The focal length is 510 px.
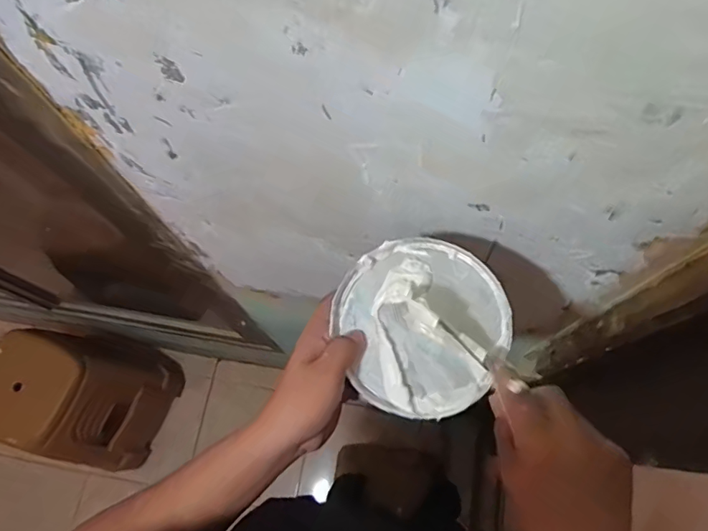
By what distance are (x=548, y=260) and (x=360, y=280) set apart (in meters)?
0.216

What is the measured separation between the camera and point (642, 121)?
321 mm

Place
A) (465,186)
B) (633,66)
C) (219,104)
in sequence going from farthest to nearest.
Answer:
(465,186) → (219,104) → (633,66)

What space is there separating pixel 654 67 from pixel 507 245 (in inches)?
10.67

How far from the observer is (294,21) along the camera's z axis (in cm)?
30.0

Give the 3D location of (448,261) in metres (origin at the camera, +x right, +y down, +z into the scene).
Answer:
(0.086, -0.004, 0.462)

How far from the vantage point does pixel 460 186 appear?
443mm

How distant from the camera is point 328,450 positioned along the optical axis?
5.929ft

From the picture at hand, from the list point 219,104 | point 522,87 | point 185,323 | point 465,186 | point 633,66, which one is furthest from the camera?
point 185,323

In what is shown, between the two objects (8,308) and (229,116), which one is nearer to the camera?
(229,116)

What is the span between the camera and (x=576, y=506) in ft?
1.183

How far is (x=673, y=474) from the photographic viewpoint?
0.610 meters

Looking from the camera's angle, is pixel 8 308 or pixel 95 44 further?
pixel 8 308

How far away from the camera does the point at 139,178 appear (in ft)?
1.781

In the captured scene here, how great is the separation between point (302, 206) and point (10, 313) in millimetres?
1702

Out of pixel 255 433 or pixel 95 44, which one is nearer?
pixel 95 44

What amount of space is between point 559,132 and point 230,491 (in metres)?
0.368

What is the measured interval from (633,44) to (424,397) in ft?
0.963

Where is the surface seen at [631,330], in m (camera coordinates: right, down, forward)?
(0.314, 0.073, 0.578)

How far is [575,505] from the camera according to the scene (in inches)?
14.21

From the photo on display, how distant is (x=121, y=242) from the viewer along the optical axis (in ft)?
4.278

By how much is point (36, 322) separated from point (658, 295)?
191.5cm

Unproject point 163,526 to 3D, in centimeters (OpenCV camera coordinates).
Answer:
(-15.2, 20.8, 40.7)
